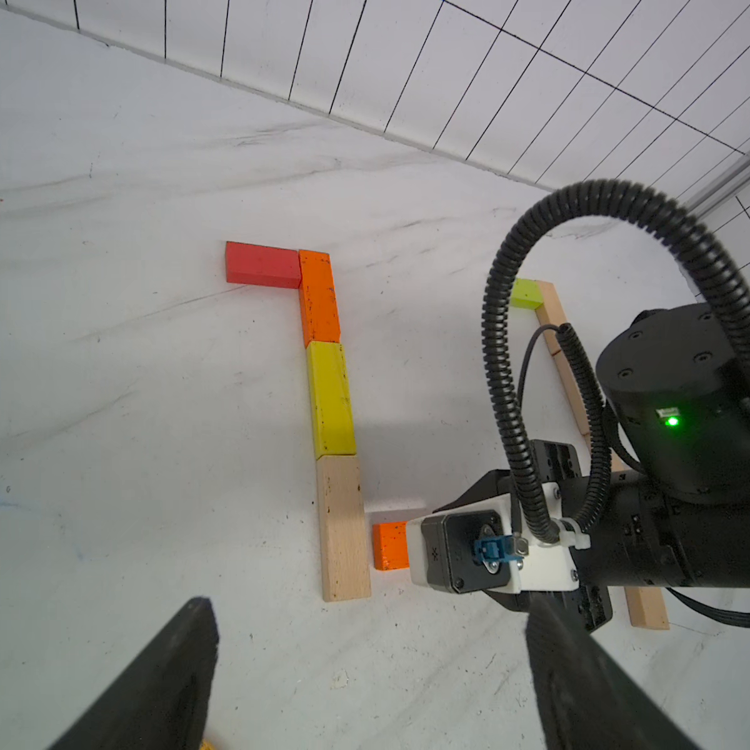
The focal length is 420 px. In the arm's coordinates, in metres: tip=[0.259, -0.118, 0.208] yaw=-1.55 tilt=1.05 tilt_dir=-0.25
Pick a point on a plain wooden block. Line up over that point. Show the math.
Plain wooden block: pixel (339, 475)
Going straight down, the gripper lands at: (224, 628)
Gap right in the image ~ 0.064 m
Gap up in the image ~ 0.089 m
Image right, in the arm's axes = (cos(yaw), sin(yaw)) = (cos(-1.55), sin(-1.55)) = (0.021, -1.000)
Image up, in the arm's axes = (-sin(yaw), cos(yaw)) = (1.000, 0.021)
Move = gap right * image right + gap up * image up = 0.064 * (0.021, -1.000) + 0.089 * (1.000, 0.021) = (0.090, -0.062) m
Target = tip + move = (0.259, -0.118) + (0.090, -0.062) = (0.349, -0.180) m
Distance to move = sqrt(0.090**2 + (-0.062)**2) = 0.109 m
Lined up before moving (within 0.02 m)? 0.109 >= 0.02, so no
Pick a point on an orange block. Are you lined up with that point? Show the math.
Orange block: pixel (318, 298)
Going straight down, the gripper lands at: (224, 628)
Gap right in the image ~ 0.040 m
Gap up in the image ~ 0.227 m
Image right, in the arm's axes = (cos(yaw), sin(yaw)) = (cos(-1.55), sin(-1.55)) = (0.021, -1.000)
Image up, in the arm's axes = (-sin(yaw), cos(yaw)) = (1.000, 0.021)
Move = gap right * image right + gap up * image up = 0.040 * (0.021, -1.000) + 0.227 * (1.000, 0.021) = (0.228, -0.035) m
Target = tip + move = (0.259, -0.118) + (0.228, -0.035) = (0.487, -0.153) m
Distance to move = sqrt(0.228**2 + (-0.035)**2) = 0.231 m
Lined up (within 0.02 m)? 0.231 >= 0.02, so no
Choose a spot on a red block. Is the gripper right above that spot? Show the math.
Red block: pixel (268, 267)
Going straight down, the gripper lands at: (224, 628)
Gap right in the image ~ -0.004 m
Gap up in the image ~ 0.244 m
Image right, in the arm's axes = (cos(yaw), sin(yaw)) = (cos(-1.55), sin(-1.55)) = (0.021, -1.000)
Image up, in the arm's axes = (-sin(yaw), cos(yaw)) = (1.000, 0.021)
Move = gap right * image right + gap up * image up = -0.004 * (0.021, -1.000) + 0.244 * (1.000, 0.021) = (0.244, 0.009) m
Target = tip + move = (0.259, -0.118) + (0.244, 0.009) = (0.503, -0.109) m
Distance to move = sqrt(0.244**2 + 0.009**2) = 0.244 m
Lined up (within 0.02 m)? 0.244 >= 0.02, so no
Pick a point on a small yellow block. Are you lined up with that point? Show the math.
Small yellow block: pixel (326, 355)
Going straight down, the gripper lands at: (224, 628)
Gap right in the image ~ 0.050 m
Gap up in the image ~ 0.178 m
Image right, in the arm's axes = (cos(yaw), sin(yaw)) = (cos(-1.55), sin(-1.55)) = (0.021, -1.000)
Image up, in the arm's axes = (-sin(yaw), cos(yaw)) = (1.000, 0.021)
Move = gap right * image right + gap up * image up = 0.050 * (0.021, -1.000) + 0.178 * (1.000, 0.021) = (0.179, -0.046) m
Target = tip + move = (0.259, -0.118) + (0.179, -0.046) = (0.438, -0.164) m
Distance to move = sqrt(0.179**2 + (-0.046)**2) = 0.185 m
Lined up (within 0.02 m)? 0.185 >= 0.02, so no
